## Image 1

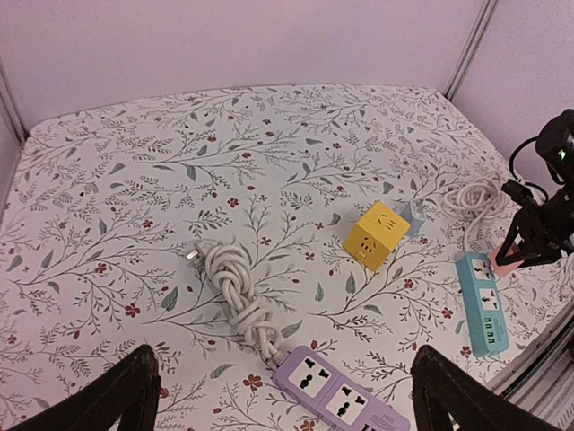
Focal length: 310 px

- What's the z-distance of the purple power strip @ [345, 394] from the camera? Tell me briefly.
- Around 27.1 cm.
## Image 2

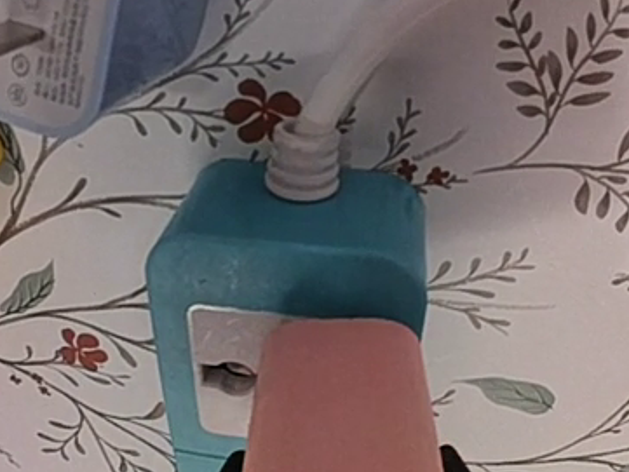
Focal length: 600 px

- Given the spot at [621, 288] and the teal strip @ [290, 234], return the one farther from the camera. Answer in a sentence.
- It's the spot at [621, 288].
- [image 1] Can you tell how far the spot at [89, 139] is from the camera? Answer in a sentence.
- The depth is 48.5 cm.
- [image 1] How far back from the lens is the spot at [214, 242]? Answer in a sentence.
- I'd say 37.9 cm.
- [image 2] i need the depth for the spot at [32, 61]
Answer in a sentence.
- It's roughly 7.3 cm from the lens.
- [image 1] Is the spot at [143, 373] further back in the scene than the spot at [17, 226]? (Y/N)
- N
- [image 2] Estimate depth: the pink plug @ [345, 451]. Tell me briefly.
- Estimated at 7.4 cm.
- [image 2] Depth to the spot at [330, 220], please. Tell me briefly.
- Estimated at 10.2 cm.
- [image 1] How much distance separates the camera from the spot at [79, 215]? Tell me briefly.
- Approximately 38.6 cm.
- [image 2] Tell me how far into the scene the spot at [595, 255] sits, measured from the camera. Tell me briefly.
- 12.2 cm or so.
